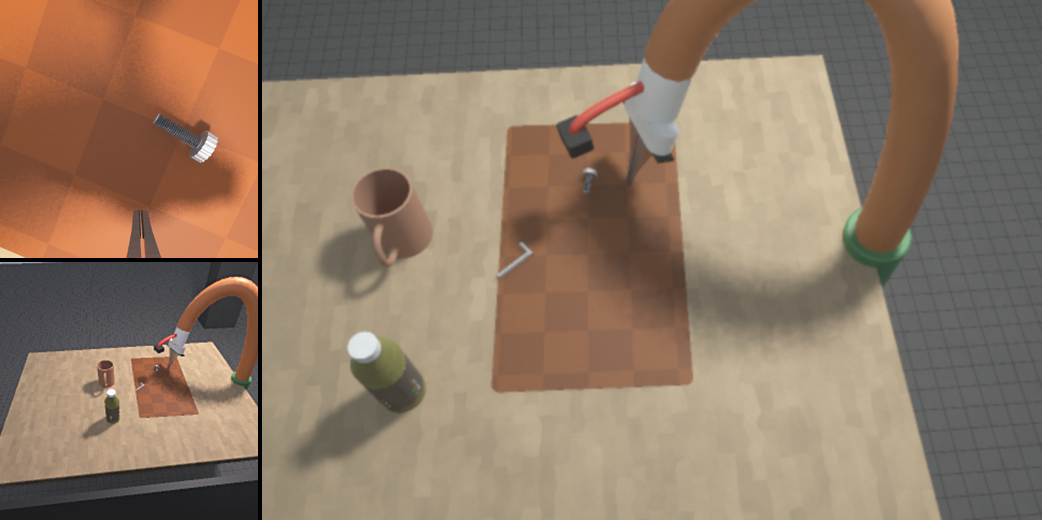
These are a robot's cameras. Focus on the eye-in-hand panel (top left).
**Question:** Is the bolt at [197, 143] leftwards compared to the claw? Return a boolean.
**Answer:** False

